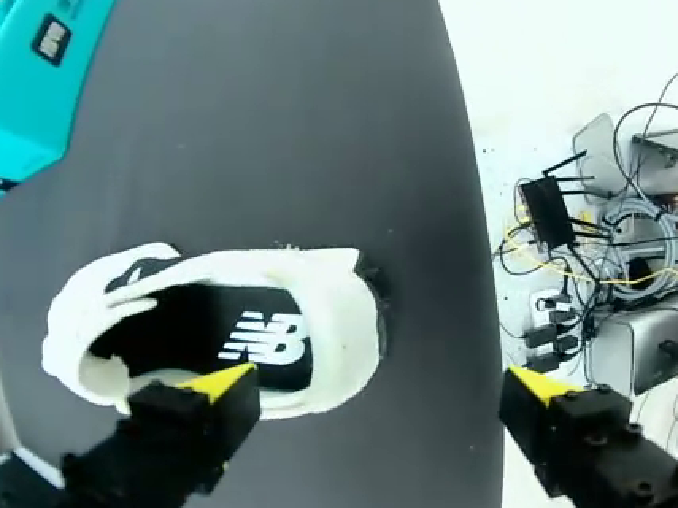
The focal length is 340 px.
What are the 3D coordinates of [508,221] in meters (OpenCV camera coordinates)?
(0.467, -0.091, 0.838)

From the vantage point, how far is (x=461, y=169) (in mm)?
222

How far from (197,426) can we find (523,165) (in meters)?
1.005

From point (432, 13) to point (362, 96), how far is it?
0.113 metres

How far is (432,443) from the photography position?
212mm

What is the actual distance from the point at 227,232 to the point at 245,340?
3.59 inches

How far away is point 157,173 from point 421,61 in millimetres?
238

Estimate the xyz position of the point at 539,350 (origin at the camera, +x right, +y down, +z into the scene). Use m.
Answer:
(0.542, 0.267, 0.772)

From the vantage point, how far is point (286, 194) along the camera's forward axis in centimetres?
23.7

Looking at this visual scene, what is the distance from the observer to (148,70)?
26.6 cm

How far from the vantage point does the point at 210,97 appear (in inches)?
9.91

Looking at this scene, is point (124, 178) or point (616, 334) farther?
point (616, 334)

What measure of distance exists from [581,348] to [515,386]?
93.7 centimetres

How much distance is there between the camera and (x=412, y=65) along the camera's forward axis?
232mm

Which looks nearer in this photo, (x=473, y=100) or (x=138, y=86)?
(x=138, y=86)

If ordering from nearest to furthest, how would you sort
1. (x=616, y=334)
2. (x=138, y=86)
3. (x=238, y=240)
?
(x=238, y=240) < (x=138, y=86) < (x=616, y=334)

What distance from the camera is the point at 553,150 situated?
0.829 meters

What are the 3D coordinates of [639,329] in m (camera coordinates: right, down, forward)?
(0.731, 0.190, 0.560)

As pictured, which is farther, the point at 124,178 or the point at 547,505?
the point at 547,505

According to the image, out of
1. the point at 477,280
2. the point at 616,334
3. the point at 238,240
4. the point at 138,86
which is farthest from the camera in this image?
the point at 616,334

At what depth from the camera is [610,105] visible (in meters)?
0.904

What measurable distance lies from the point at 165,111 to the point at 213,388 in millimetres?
271

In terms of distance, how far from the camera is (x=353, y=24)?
0.791ft
